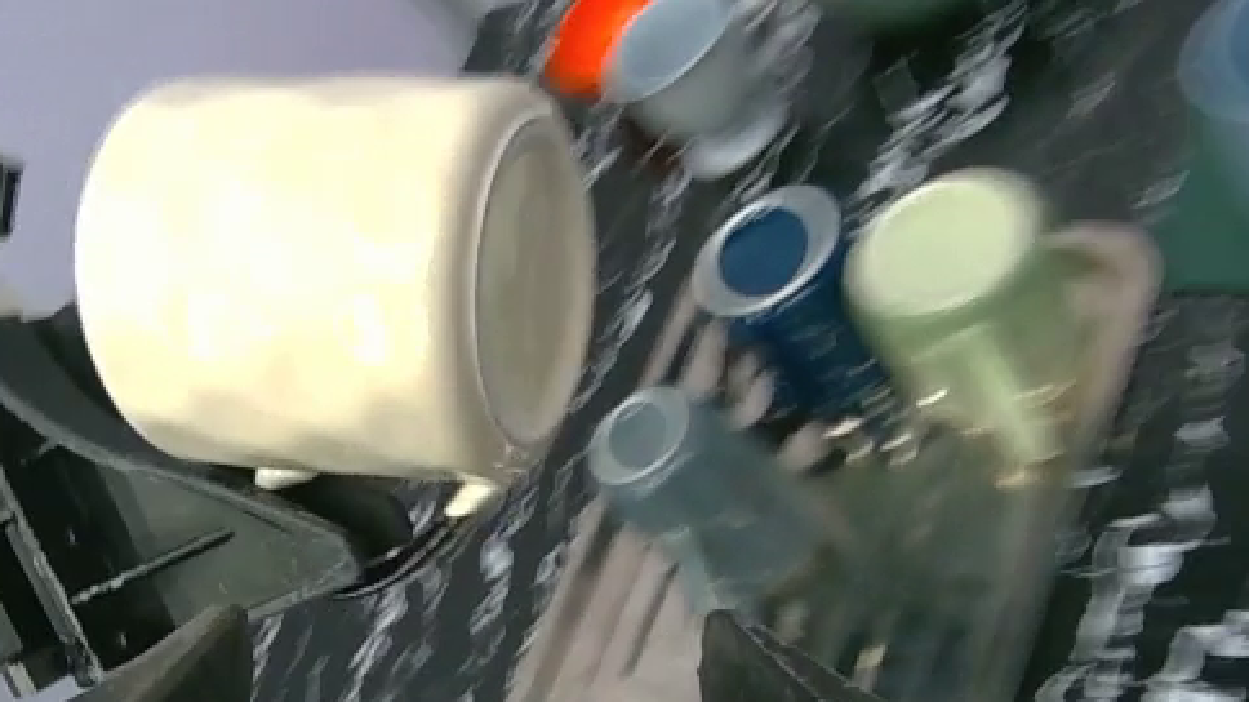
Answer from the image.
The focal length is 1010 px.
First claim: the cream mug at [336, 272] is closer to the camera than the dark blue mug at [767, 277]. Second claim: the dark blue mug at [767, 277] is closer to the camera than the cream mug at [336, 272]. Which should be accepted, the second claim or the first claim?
The first claim

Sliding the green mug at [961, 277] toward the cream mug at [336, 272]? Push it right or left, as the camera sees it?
Left

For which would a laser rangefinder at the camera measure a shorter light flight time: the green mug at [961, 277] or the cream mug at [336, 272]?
The cream mug

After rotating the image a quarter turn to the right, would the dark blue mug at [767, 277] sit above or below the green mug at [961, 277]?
Above

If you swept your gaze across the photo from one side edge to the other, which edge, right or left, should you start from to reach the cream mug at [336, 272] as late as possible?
Right

